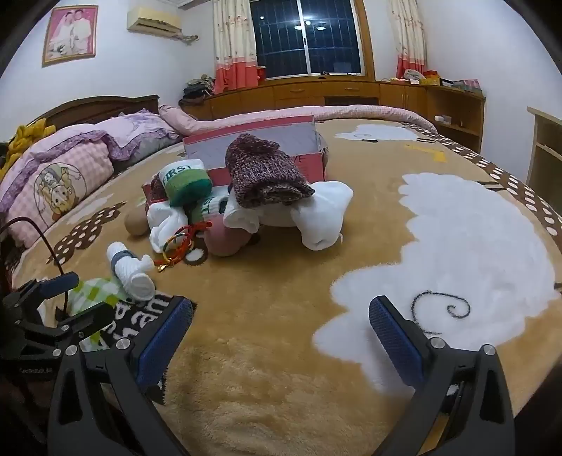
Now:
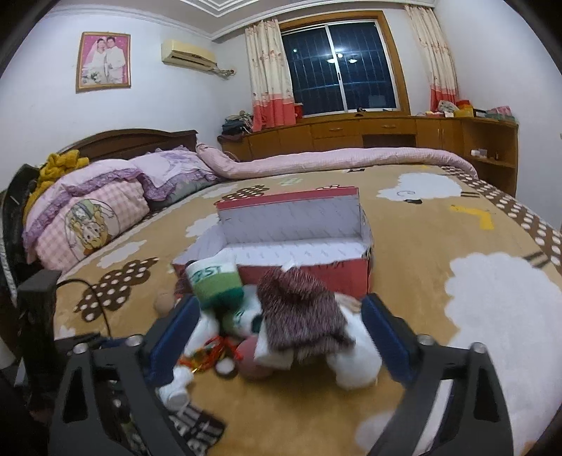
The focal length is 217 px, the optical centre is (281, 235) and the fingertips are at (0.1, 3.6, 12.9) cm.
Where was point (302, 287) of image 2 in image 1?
[264, 142]
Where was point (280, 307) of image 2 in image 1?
[246, 159]
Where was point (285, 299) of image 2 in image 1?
[250, 152]
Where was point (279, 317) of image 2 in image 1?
[245, 165]
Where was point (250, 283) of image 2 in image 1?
[217, 184]
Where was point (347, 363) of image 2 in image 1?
[310, 215]
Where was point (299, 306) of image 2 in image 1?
[262, 157]
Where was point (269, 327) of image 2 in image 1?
[236, 178]
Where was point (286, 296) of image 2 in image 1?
[250, 150]
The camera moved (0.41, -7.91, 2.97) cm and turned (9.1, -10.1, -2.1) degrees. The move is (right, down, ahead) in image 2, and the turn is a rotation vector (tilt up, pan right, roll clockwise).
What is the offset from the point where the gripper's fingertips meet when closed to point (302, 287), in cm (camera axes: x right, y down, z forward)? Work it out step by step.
Match in image 1: (264, 142)
Lens distortion: too large to triangulate
Estimated depth: about 13.5 cm
Right of the camera = (x - centre x) * depth / focal length = (302 - 281) * 13.5 / 217 = 1.3 cm
Down from the camera = (y - centre y) * depth / focal length = (287 - 235) * 13.5 / 217 = 3.2 cm
Offset = (right, down, depth) - fingertips = (1.3, 3.2, 13.5) - (0.1, 3.6, 12.9) = (1.2, -0.4, 0.6) cm
Is that point where the fingertips would close? maybe
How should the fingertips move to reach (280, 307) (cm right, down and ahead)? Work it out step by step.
Match in image 1: (246, 159)
Lens distortion: small
Without the rotation = (246, 159) rotated by (-9.1, 10.1, 2.1) degrees = (287, 196)
Disparity in y = 196 - 307 = -111 px
Pixels from centre = 196 - 235 = -39 px
Depth = (focal length * move down - pixels from centre * move ahead) / disparity = (217 * (-7.91) - (-39) * 2.97) / (-111) = (-1716.47 - (-115.83)) / (-111) = -1600.64 / (-111) = 14.4 cm
Right of the camera: about 0.0 cm
Down from the camera: about 5.0 cm
Offset = (right, down, depth) - fingertips = (0.0, 5.0, 14.4) - (0.1, 3.6, 12.9) = (-0.1, 1.4, 1.5) cm
Is that point where the fingertips would close? maybe
